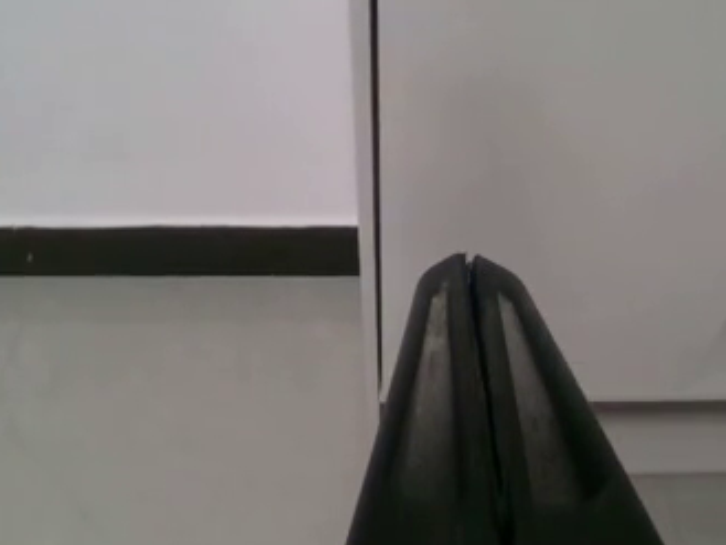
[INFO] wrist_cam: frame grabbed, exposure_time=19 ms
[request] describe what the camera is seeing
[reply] Two dark gripper fingers point into the view from the bottom, right of center. Behind them is a plain pale panel on the right, with a white wall, a dark strip and a grey floor on the left. No loose objects are in view.
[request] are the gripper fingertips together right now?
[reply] Yes, the two fingertips are together or very nearly so.
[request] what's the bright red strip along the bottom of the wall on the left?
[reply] The strip along the bottom of the wall on the left is dark, close to black, not red.
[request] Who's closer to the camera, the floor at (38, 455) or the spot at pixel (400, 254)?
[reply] The spot at pixel (400, 254).
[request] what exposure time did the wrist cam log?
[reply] The wrist cam logged an exposure time of 19 ms.
